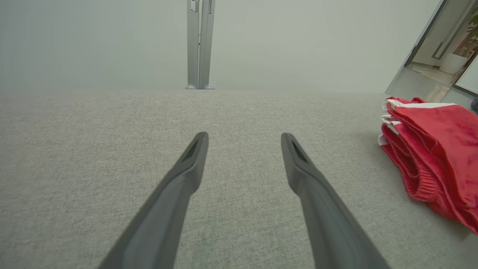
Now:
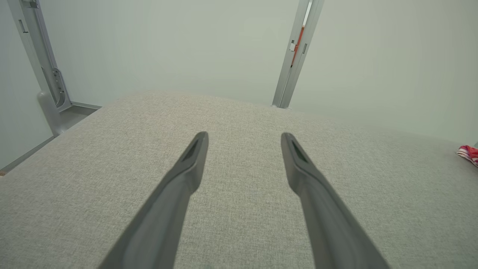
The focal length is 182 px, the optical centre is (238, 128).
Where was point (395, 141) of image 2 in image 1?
[325, 107]
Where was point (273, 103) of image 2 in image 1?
[189, 83]
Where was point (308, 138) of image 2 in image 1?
[217, 132]
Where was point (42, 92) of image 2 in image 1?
out of view
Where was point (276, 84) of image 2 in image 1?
[187, 59]
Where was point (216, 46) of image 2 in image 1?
[84, 15]
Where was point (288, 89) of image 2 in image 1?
[203, 63]
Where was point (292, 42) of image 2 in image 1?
[193, 0]
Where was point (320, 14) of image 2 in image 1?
out of view
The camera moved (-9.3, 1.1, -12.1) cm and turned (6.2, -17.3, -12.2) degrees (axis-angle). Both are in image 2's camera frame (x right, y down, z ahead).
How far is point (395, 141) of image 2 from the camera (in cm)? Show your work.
Match in image 1: (325, 107)
Lens distortion: small
With the camera's turn undone = (325, 107) rotated by (-6.2, 17.3, 12.2) degrees = (407, 154)
Disparity in y = 154 - 141 = 13 px
Pixels from centre = 154 - 128 = 26 px
Depth = (focal length · move down - pixels from centre · move ahead) / disparity = (182 · 1.1 - 26 · (-12.1)) / 13 = (200.2 - (-314.6)) / 13 = 514.8 / 13 = 39.6 cm
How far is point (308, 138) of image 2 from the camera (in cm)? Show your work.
Match in image 1: (217, 132)
Lens distortion: small
With the camera's turn undone = (217, 132) rotated by (-6.2, 17.3, 12.2) degrees = (270, 153)
Disparity in x = 270 - 308 = -38 px
Pixels from centre = 270 - 238 = 32 px
Depth = (focal length · move right - pixels from centre · move ahead) / disparity = (182 · (-9.3) - 32 · (-12.1)) / (-38) = (-1692.6 - (-387.2)) / (-38) = -1305.4 / (-38) = 34.4 cm
